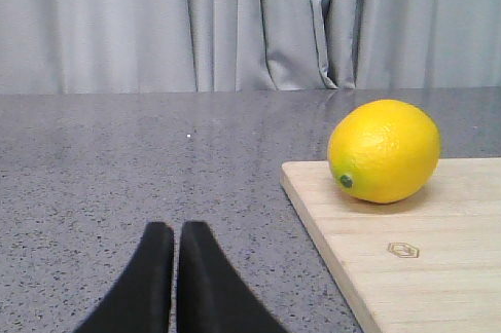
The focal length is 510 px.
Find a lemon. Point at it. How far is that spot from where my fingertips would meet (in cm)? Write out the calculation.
Where the fingertips would meet: at (175, 258), depth ~ 11.6 cm
Lemon: at (383, 150), depth ~ 32.5 cm
Forward = object depth - fingertip depth = 32.5 - 11.6 = 20.9 cm
Right of the fingertips ~ 13.1 cm
Down from the fingertips ~ -1.0 cm
Distance = sqrt(forward**2 + right**2 + down**2) = sqrt(20.9**2 + 13.1**2 + (-1.0)**2) = 24.7 cm
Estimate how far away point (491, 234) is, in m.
0.313
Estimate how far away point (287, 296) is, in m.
0.286
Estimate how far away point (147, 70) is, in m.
0.742
